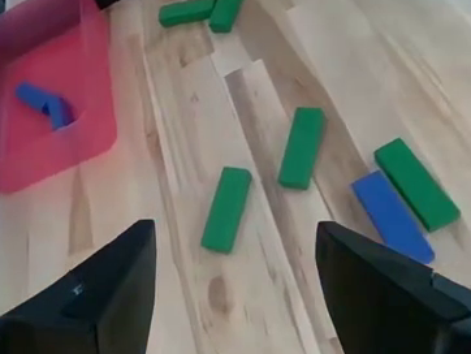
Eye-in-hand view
Q1. Where does the blue block located at (389,215) sit, left or right, with respect to the gripper?
A1. To bring the tool in line with the blue block located at (389,215), nudge it right.

Q2. Along the tool's pointing axis, how far past the tip is the green block located at (436,210) (cm)?
A2. Looking down the gripper's axis, the fingertips are behind the green block located at (436,210) by 18 cm.

Q3. Exercise: find the lateral displacement from the fingertips to the green block located at (436,210). I need it in cm.
A3. Measured sideways from the fingers, the position of the green block located at (436,210) is 15 cm right.

Q4. From the camera, how far is the blue block located at (389,215) (cm)?
A4. In this image, the depth of the blue block located at (389,215) is roughly 31 cm.

